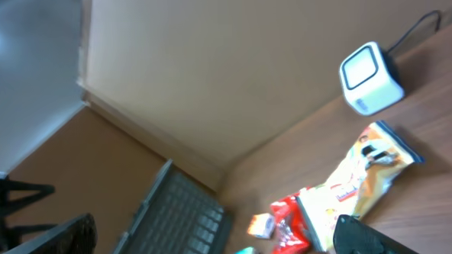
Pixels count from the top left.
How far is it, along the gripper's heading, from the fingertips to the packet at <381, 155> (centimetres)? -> About 24.7 cm.
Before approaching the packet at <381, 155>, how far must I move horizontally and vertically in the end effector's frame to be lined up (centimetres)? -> 24.3 cm right and 10.7 cm down.
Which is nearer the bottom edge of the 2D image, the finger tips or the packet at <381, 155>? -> The finger tips.
